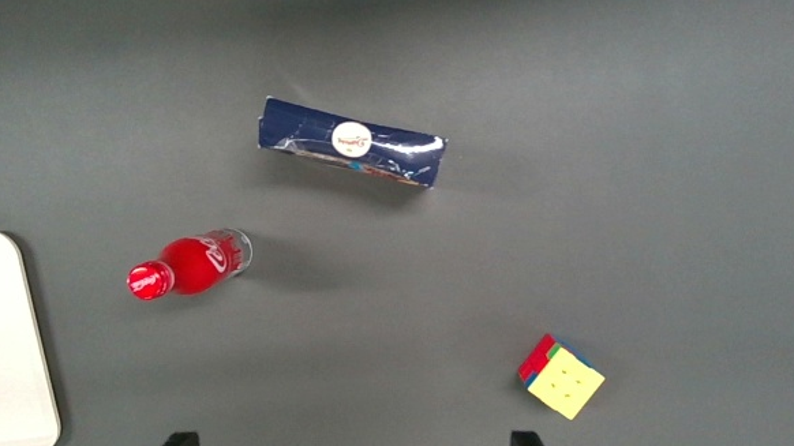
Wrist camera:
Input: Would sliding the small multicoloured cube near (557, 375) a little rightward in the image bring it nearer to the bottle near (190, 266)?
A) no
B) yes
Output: A
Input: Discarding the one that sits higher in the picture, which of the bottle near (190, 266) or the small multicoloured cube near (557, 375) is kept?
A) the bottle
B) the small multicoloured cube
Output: B
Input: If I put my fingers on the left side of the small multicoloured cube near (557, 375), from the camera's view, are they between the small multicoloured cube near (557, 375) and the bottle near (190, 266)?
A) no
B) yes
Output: B
